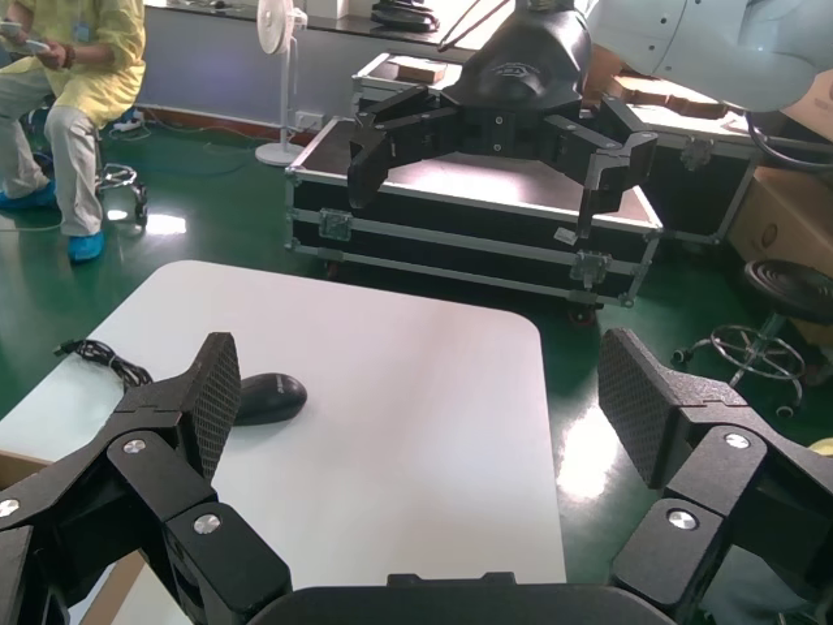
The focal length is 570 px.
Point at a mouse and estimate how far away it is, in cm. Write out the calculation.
Pixel: (275, 393)
Edge pixels: (270, 374), (270, 422)
Size in pixels = 422 - 374 = 48 px
True size ~ 5.3 cm
Distance = focal length * true size / size in pixels = 570 * 5.3 / 48 = 62.9 cm
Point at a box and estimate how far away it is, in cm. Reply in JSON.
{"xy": [799, 224], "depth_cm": 203.7}
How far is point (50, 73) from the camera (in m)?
2.118
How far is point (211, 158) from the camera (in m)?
3.221
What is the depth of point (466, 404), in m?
0.681
